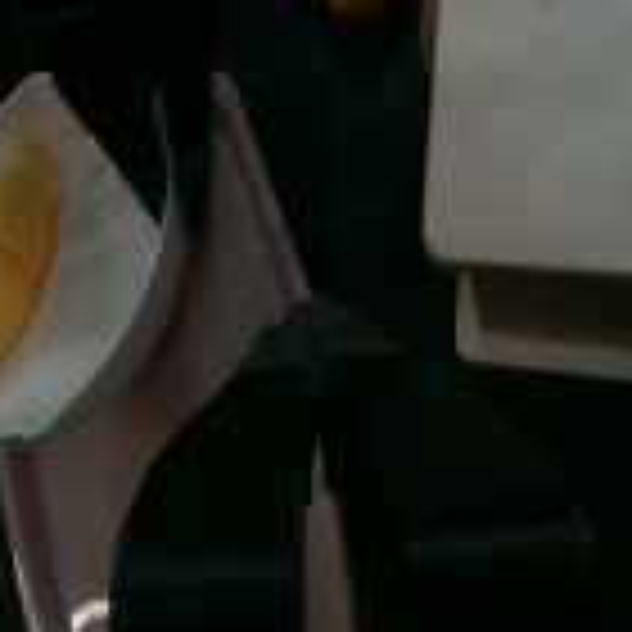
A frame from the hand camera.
What distance separates pixel (268, 187) from the camera, in millimetres? Reply in plain English. In camera coordinates, pixel (268, 187) has a depth of 288mm.
Camera distance of pixel (553, 223), in millimetres? Reply in plain English. In camera coordinates, pixel (553, 223) has a depth of 163mm.
Of the two, pixel (29, 530) and pixel (553, 435), which one is farther back? Reply in plain English. Comparing how far pixel (29, 530) and pixel (553, 435) are from the camera, the farther is pixel (29, 530).
Distance, pixel (539, 124) to pixel (291, 246), in millimetres? Reply in plain English. The straight-line distance between pixel (539, 124) and pixel (291, 246) is 131mm.
How far away does pixel (151, 607) sit from the point where this was shot, in millimetres? Reply in plain English. From the lens, pixel (151, 607) is about 72mm away.
Pixel (291, 246) — depth, in millimetres? Reply in plain English. By my estimate, pixel (291, 246) is 282mm from the camera.
